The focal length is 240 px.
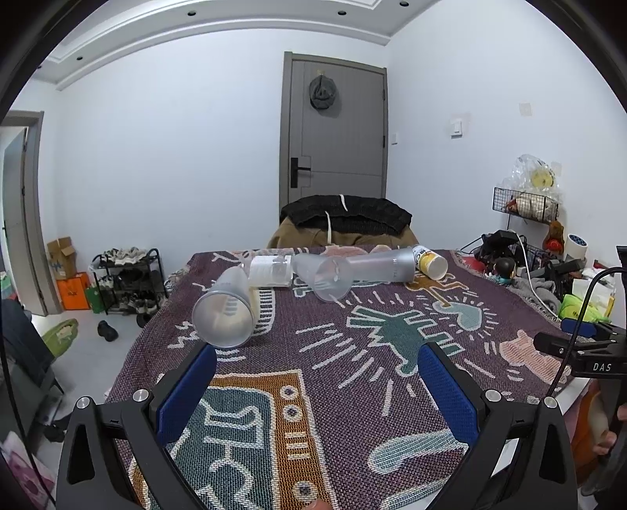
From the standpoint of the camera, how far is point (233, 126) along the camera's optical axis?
147.0 centimetres

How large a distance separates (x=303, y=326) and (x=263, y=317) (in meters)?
0.072

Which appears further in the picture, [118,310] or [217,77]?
[118,310]

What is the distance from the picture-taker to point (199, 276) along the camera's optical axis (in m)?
0.503

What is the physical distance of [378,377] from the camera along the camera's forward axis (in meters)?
0.270

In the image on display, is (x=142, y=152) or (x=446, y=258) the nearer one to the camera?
(x=446, y=258)

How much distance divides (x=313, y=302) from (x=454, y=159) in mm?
1214

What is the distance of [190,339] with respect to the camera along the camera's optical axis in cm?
31.9

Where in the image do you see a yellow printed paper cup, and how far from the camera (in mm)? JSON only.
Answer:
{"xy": [431, 263], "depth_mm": 538}

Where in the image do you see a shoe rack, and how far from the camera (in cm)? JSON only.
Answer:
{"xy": [125, 279], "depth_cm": 147.8}

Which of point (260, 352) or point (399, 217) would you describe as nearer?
point (260, 352)

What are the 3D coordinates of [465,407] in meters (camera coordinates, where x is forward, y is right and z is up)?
(0.062, 0.052, -0.046)

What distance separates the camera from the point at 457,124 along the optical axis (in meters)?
0.977

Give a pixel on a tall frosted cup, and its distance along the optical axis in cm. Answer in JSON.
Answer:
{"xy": [382, 267], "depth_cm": 51.0}

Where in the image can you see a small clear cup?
[270, 271]

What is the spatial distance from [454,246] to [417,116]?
938mm

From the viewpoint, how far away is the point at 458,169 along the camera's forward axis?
107.0cm

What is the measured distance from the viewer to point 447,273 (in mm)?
596

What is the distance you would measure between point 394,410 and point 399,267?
336mm

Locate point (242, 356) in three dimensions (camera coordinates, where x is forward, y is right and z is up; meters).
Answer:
(0.299, -0.098, -0.112)

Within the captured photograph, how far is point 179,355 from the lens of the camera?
282mm
